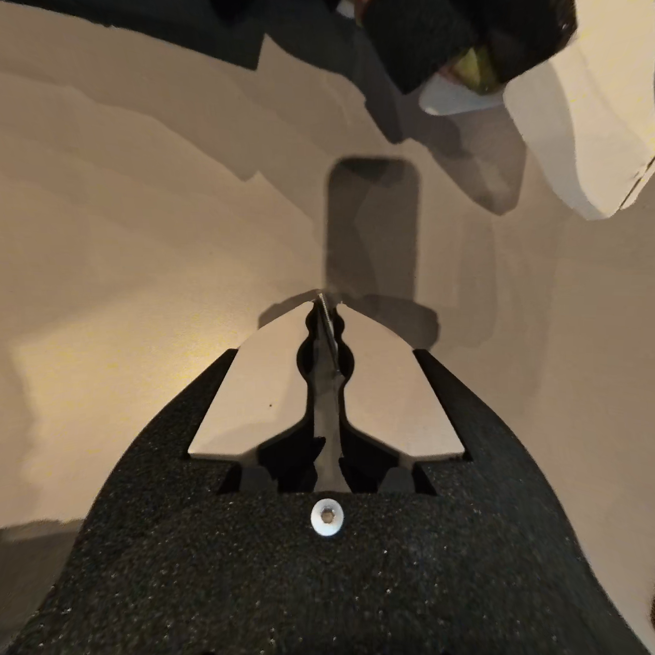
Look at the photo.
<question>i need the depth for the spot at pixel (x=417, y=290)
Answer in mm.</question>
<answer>about 153 millimetres</answer>
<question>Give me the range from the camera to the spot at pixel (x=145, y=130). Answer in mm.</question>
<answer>about 128 millimetres</answer>
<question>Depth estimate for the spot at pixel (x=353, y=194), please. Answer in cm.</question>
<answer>about 14.4 centimetres</answer>
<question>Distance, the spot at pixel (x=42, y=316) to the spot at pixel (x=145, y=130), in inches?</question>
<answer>about 3.9 inches</answer>
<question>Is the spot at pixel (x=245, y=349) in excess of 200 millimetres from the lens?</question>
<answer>no</answer>
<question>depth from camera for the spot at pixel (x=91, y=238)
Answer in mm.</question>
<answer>about 130 millimetres</answer>
